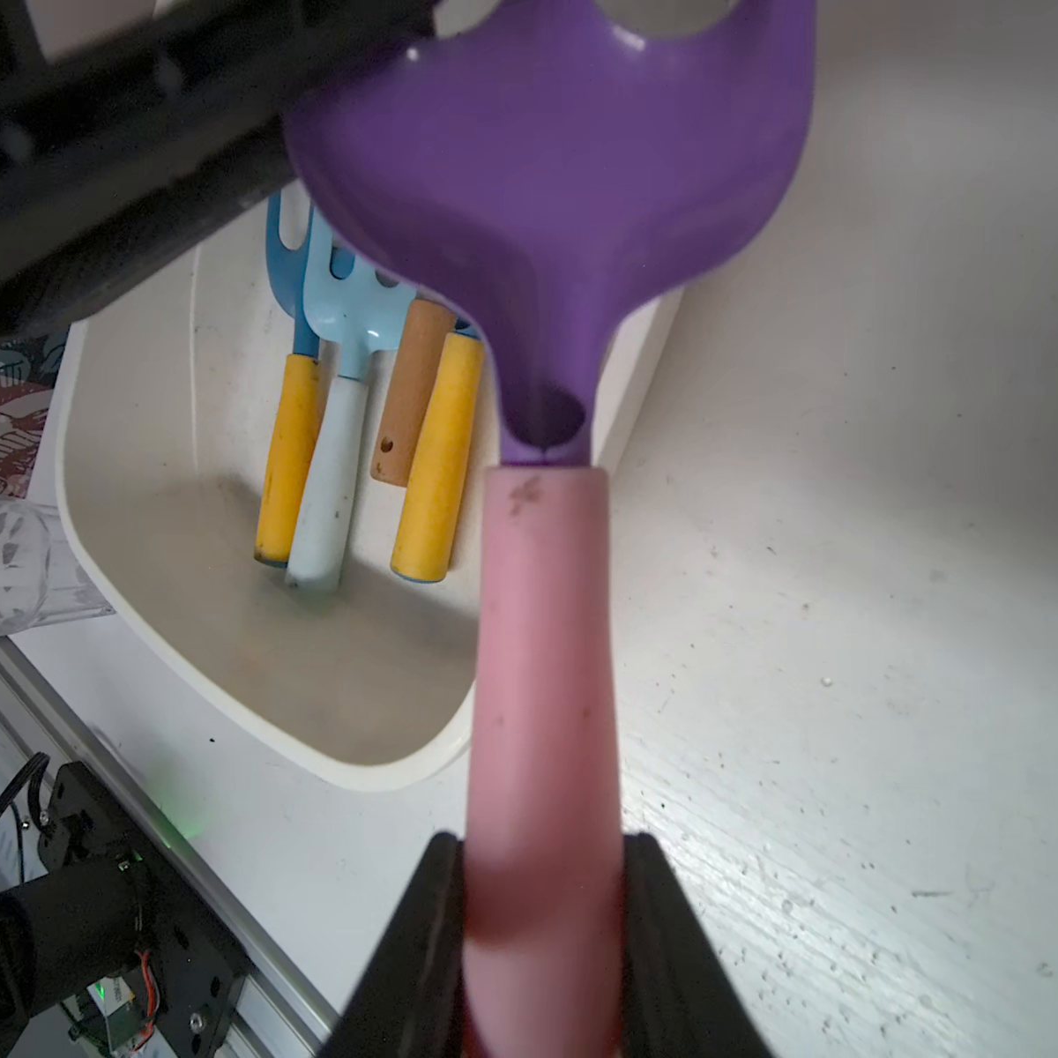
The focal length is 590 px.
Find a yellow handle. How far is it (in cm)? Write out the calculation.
Location: (301, 391)
Opposite edges: (270, 563), (309, 357)
Apparent size = sqrt((309 - 270)^2 + (563 - 357)^2) = 210 px
Actual size ≈ 9.9 cm
Depth = focal length * actual size / apparent size = 590 * 9.9 / 210 = 27.8 cm
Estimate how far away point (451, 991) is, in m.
0.075
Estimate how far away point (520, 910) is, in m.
0.078
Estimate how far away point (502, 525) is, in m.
0.082
